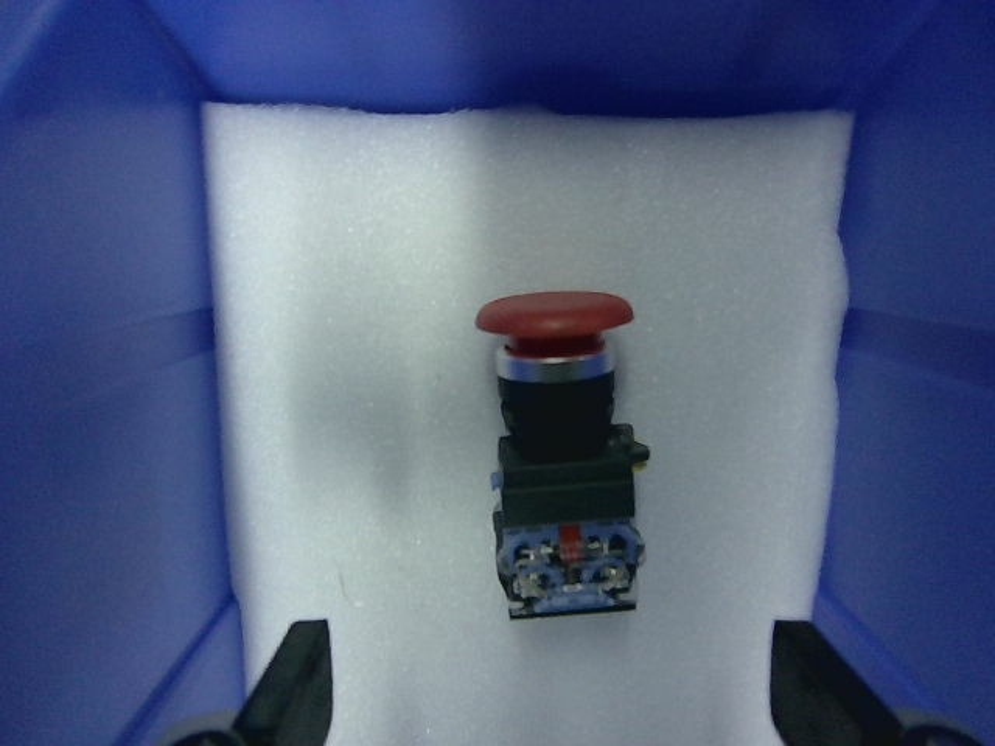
### If you nudge a selection box from the red button at (544, 325) to the white foam on this image using arrow keys, do you press left or right?
left

### From the camera's view, to catch the red button at (544, 325) before it topples sideways into the white foam, put the support on its right or left side?
left

